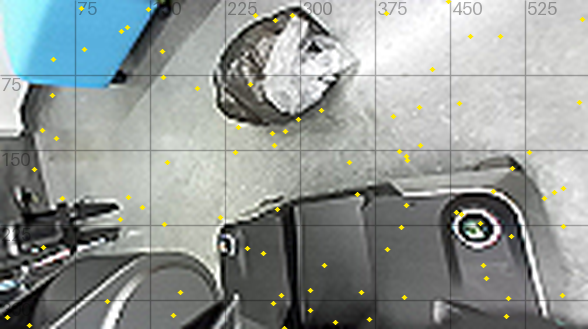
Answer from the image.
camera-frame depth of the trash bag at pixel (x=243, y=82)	0.753 meters.
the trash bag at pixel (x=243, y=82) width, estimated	0.249 meters.
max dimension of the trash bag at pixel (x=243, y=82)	0.354 meters.
